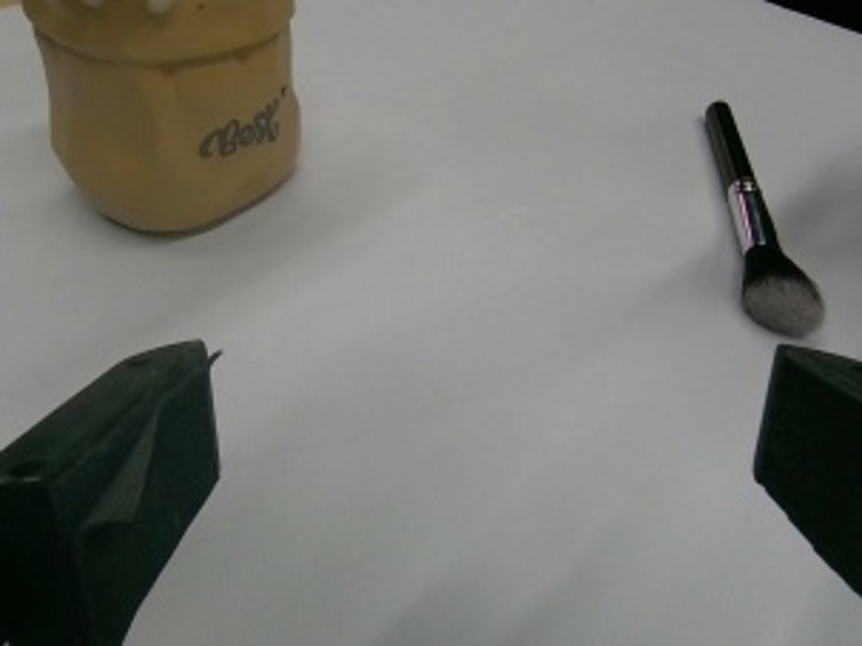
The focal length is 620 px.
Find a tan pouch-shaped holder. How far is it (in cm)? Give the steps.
Location: (172, 126)
Edge pixels: (49, 116), (300, 116)
Apparent size = 300 - 49 = 251 px
True size ≈ 8.0 cm
Distance from the camera = focal length × true size / apparent size = 620 × 8.0 / 251 = 19.8 cm
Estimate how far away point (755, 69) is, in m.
0.364
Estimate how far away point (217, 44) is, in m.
0.178
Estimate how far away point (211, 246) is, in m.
0.213
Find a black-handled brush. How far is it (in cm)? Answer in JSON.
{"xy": [755, 214], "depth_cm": 23.9}
